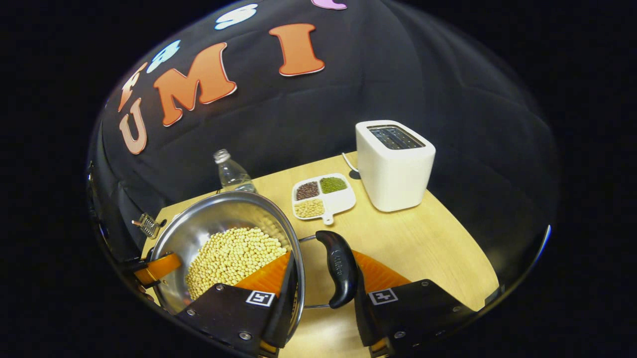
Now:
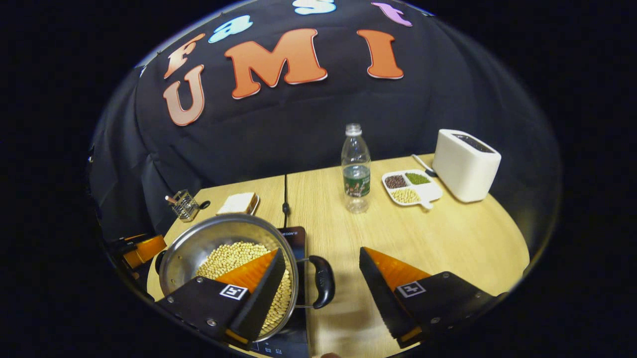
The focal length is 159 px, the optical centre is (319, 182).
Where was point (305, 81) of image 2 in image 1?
[217, 99]
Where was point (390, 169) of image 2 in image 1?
[309, 175]
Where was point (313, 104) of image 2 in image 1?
[229, 118]
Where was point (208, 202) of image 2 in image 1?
[165, 220]
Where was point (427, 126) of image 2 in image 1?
[361, 118]
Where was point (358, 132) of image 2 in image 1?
[225, 158]
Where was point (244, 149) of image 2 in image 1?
[184, 169]
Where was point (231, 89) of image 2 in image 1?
[161, 118]
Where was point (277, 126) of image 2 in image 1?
[204, 145]
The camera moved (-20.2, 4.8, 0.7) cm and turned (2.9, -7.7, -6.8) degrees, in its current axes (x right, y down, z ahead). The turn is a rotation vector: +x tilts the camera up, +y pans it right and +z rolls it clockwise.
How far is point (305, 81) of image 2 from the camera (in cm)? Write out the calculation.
Match in image 1: (217, 99)
Lens distortion: too large to triangulate
Depth by eye ≈ 44.5 cm
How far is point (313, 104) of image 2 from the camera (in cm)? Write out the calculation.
Match in image 1: (229, 118)
Lens distortion: too large to triangulate
Depth by eye ≈ 50.4 cm
